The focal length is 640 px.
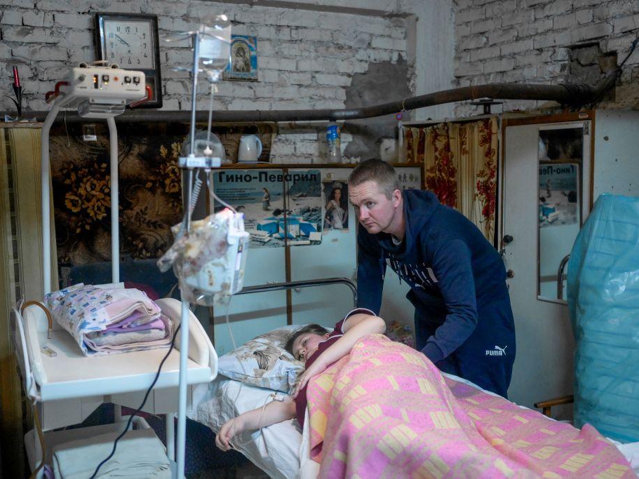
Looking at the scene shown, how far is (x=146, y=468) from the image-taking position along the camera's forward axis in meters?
1.65

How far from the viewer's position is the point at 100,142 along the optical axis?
3297 mm

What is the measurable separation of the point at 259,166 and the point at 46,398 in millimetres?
2098

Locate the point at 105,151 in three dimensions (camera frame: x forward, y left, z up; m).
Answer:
(3.31, 1.10, 0.45)

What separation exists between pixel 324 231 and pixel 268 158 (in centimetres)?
55

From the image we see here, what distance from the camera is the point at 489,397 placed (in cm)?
219

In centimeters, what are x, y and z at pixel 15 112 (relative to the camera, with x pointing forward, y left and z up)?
(314, 149, 62)

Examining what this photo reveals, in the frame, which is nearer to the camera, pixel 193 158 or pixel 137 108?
pixel 193 158

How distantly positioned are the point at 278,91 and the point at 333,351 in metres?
2.05

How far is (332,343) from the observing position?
2.28 m

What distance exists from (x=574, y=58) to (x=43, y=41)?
2746mm

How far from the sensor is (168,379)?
5.03ft

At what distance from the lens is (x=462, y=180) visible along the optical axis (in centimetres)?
357

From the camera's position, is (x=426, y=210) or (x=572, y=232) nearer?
(x=426, y=210)

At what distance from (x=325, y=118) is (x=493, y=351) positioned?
1.82m

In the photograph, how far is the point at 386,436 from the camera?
1647mm

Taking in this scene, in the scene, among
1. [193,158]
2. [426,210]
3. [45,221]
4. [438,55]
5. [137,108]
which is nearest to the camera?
[193,158]

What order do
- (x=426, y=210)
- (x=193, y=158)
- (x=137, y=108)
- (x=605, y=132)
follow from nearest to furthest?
(x=193, y=158), (x=426, y=210), (x=605, y=132), (x=137, y=108)

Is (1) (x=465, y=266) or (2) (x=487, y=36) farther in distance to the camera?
(2) (x=487, y=36)

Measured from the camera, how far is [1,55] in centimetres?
316

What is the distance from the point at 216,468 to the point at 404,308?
4.80 feet

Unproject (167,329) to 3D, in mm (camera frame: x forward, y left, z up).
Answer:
(1808, 427, -255)

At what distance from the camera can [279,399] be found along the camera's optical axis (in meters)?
2.25
